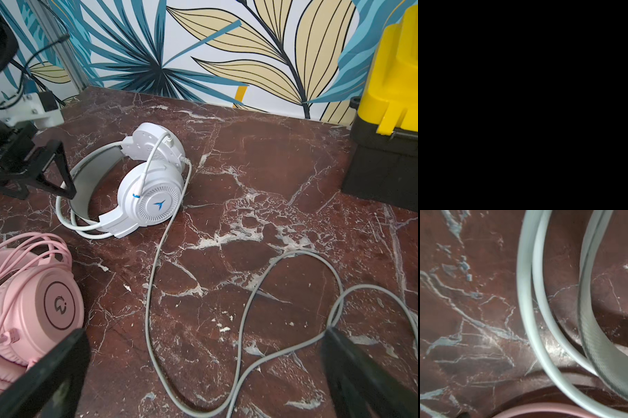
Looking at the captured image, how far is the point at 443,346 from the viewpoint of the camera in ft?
0.527

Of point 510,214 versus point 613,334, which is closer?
point 510,214

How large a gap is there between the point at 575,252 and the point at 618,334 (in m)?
0.068

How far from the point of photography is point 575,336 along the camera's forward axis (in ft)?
0.479

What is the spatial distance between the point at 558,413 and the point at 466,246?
14.7cm

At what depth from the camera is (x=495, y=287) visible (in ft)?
0.452

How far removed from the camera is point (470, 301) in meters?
0.144

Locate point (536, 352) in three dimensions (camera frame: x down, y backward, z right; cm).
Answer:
(1.9, -10.9, 0.7)

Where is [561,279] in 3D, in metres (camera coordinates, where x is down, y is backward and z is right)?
(-0.021, -0.129, 0.026)

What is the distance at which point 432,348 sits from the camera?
0.533ft

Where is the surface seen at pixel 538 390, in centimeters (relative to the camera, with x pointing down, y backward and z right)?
(6.0, -17.1, 1.4)

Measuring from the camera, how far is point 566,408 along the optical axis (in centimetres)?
16.4

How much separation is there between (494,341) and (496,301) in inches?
1.18

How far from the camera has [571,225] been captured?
11.5 centimetres

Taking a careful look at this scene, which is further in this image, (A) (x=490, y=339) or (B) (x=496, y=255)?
(A) (x=490, y=339)

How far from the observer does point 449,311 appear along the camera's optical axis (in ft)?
0.487

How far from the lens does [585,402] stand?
0.390 feet

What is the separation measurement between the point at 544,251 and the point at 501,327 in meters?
0.059

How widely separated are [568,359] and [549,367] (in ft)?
0.161

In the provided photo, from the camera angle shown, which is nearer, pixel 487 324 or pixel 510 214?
pixel 510 214

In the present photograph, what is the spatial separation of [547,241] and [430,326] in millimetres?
96
